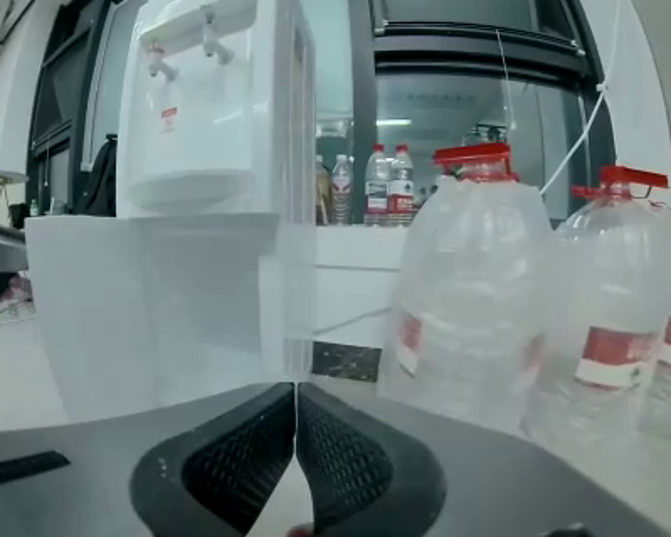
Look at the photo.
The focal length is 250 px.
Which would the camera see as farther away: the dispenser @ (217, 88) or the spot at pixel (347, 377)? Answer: spot at pixel (347, 377)
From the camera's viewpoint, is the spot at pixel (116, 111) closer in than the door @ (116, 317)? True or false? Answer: false
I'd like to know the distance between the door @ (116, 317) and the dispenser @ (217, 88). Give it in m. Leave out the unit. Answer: 0.398
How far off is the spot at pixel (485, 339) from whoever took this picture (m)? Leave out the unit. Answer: 0.313
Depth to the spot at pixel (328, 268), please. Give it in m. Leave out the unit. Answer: 0.593
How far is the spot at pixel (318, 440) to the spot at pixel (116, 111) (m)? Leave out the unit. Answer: 1.785
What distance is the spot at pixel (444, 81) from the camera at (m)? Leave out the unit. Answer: 0.849
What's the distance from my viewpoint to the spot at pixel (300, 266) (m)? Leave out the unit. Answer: 0.444
